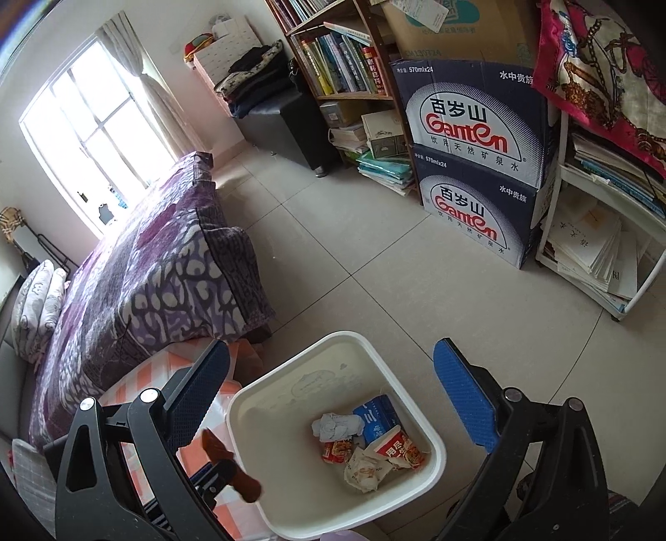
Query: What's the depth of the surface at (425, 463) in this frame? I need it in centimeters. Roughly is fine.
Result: 32
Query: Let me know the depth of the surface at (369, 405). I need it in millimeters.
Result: 442
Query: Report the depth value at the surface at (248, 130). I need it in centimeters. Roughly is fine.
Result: 163
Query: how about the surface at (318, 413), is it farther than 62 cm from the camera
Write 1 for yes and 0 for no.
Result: 0
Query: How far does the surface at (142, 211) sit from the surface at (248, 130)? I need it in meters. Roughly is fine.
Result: 1.07
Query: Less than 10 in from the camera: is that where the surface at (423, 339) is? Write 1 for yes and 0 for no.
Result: 0
